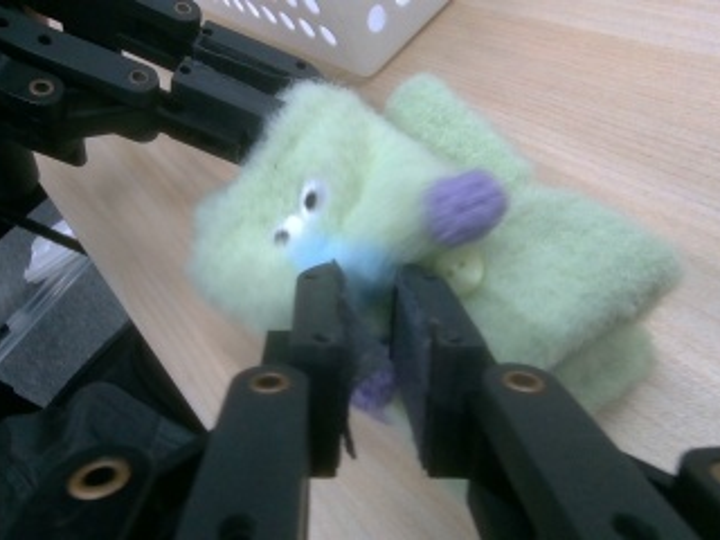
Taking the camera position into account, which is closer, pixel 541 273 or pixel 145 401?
pixel 541 273

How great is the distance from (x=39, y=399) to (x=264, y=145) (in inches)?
49.58

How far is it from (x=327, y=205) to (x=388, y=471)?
0.248 feet

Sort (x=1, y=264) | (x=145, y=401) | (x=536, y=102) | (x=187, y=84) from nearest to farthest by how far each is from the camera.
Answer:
(x=187, y=84), (x=536, y=102), (x=145, y=401), (x=1, y=264)

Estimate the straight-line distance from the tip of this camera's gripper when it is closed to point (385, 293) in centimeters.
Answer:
1.8

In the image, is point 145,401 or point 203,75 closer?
point 203,75

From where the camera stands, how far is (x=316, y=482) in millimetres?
137

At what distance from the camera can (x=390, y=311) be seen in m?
0.096

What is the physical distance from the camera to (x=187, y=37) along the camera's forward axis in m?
0.141

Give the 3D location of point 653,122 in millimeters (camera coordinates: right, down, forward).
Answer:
(88, -44, 153)

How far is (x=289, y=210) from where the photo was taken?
10.1 cm

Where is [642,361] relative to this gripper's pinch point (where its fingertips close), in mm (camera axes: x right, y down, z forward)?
(67, 15, 8)

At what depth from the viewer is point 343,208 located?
0.327ft

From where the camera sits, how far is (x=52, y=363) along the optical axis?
1122mm

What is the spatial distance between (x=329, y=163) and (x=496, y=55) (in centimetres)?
11.6

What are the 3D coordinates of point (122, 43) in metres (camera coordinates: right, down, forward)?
(-0.074, -0.070, 0.146)

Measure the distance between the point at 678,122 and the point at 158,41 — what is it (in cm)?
15.7

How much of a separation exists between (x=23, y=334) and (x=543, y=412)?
1.474m

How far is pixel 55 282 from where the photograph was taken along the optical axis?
125.9 cm

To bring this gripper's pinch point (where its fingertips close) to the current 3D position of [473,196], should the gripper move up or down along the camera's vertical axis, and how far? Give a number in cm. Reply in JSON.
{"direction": "up", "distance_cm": 1.9}

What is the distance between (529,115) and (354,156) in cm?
8.8

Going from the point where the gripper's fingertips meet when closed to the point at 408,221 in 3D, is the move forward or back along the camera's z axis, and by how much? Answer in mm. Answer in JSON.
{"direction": "back", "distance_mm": 21}

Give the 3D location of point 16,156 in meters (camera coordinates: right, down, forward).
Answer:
(-0.134, -0.044, 0.180)

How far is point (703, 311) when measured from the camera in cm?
12.5

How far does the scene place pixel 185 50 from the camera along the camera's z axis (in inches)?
5.67

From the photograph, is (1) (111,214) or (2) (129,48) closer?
(2) (129,48)

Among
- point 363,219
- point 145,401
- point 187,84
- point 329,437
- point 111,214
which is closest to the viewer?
point 329,437
